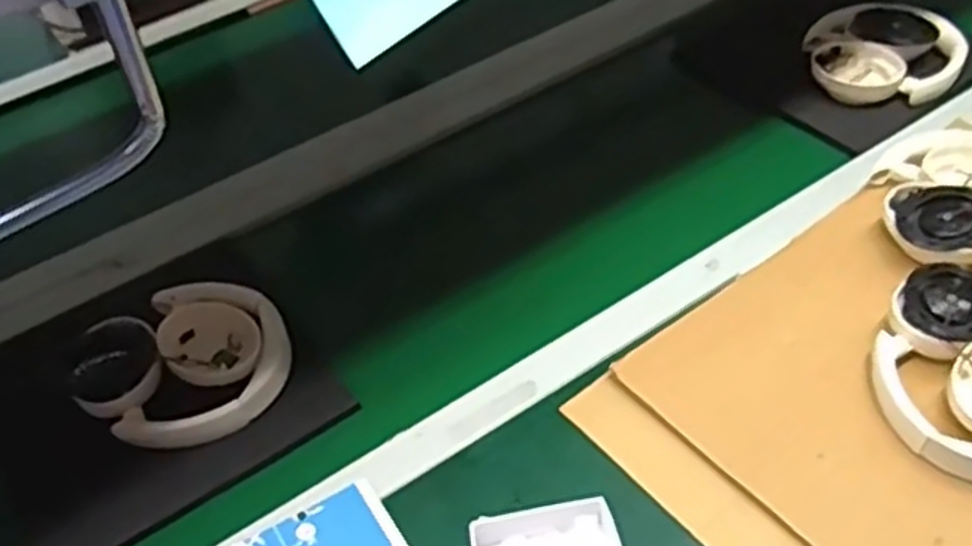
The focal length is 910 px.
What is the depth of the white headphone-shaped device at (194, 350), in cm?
76.0
